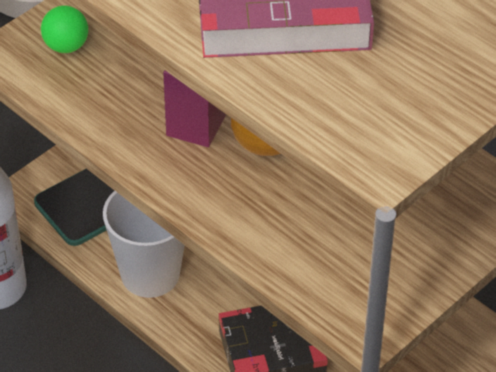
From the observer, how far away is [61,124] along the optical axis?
1.49 meters

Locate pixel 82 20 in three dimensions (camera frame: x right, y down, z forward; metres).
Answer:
(-0.148, -0.148, 1.529)

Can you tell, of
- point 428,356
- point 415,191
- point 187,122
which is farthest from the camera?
point 428,356

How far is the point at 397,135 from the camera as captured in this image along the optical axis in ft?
4.00

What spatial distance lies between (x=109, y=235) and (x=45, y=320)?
0.383 feet

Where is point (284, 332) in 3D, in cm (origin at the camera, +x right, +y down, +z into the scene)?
(3.3, 13.2, 155.0)

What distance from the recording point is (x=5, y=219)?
1539 millimetres

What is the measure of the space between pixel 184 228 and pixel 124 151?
101 millimetres

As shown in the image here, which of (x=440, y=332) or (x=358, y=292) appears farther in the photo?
(x=440, y=332)

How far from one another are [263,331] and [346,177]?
0.39m

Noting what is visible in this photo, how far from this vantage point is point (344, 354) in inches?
52.37

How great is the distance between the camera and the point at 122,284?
63.85 inches

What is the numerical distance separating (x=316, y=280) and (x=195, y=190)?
13.8cm

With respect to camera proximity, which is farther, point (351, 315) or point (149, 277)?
point (149, 277)

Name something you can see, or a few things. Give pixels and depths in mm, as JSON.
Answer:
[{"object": "cup", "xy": [142, 260], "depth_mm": 1555}]

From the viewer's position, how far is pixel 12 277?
5.239 ft

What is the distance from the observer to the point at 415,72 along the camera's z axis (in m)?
1.26

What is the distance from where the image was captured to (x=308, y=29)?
4.128 ft
